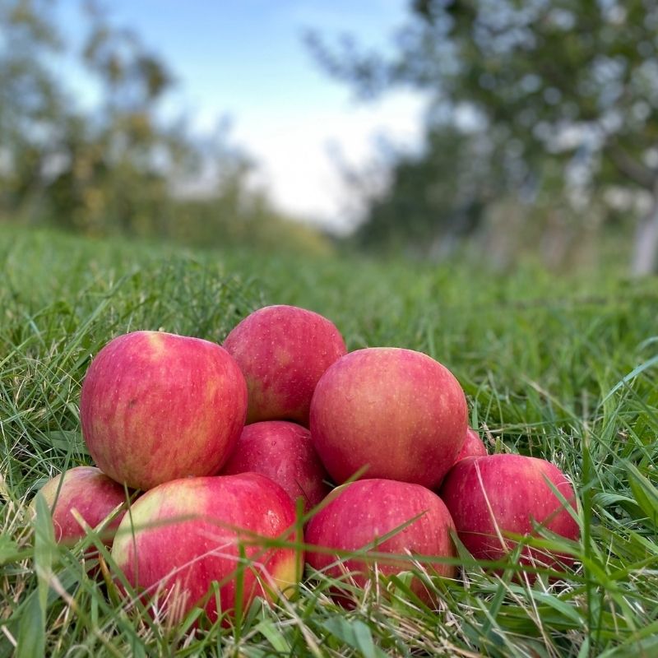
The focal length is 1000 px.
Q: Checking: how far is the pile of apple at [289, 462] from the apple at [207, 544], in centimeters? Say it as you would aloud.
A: eight centimetres
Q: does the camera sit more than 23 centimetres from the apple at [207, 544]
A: yes
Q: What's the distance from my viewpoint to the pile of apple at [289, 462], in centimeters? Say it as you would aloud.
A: forty-nine centimetres
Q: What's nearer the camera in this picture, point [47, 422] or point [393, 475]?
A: point [393, 475]
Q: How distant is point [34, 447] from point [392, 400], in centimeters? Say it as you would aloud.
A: nineteen centimetres
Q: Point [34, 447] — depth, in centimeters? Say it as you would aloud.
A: fifty-two centimetres
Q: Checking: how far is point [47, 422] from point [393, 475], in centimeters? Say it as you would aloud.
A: twenty centimetres
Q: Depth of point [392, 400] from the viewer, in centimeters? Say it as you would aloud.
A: forty-seven centimetres
